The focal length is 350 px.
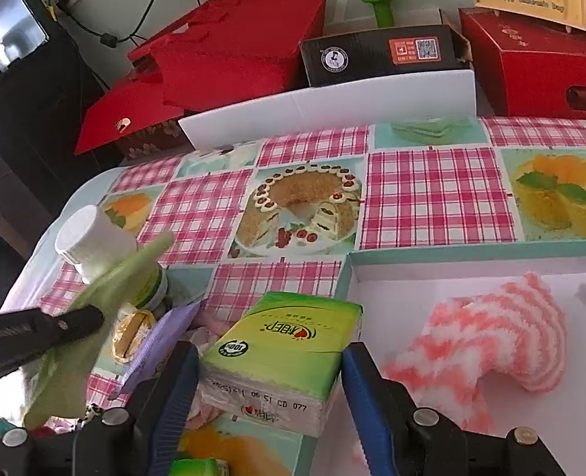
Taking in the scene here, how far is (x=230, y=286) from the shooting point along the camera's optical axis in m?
0.28

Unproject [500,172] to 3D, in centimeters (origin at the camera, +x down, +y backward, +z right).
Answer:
(-5.8, -26.5, 18.0)

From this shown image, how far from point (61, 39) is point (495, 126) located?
0.85 m

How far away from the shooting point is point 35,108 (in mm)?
557

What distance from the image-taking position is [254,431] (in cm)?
19.5

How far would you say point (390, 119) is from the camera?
0.40m

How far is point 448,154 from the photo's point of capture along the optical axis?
296mm

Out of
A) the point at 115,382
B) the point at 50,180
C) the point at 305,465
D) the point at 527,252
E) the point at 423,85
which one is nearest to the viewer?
the point at 305,465

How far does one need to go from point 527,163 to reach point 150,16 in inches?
30.25

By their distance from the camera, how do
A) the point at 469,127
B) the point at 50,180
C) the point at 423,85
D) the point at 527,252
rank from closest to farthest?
the point at 527,252 → the point at 469,127 → the point at 423,85 → the point at 50,180

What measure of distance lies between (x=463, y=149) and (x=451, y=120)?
50 mm

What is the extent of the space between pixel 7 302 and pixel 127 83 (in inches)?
19.15

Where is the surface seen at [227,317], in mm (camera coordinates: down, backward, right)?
(61, -265, -50)

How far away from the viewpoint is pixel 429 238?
248 millimetres

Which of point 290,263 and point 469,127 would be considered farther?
point 469,127

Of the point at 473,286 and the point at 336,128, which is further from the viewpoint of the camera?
the point at 336,128

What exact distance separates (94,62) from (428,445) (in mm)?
1001

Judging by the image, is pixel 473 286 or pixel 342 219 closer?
pixel 473 286

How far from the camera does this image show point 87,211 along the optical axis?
0.25m

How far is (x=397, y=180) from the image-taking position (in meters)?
0.30

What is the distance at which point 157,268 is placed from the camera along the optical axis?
0.30m

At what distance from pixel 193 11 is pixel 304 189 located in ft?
1.52

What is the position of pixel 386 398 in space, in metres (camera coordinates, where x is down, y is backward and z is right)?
(0.042, -0.084, 0.025)
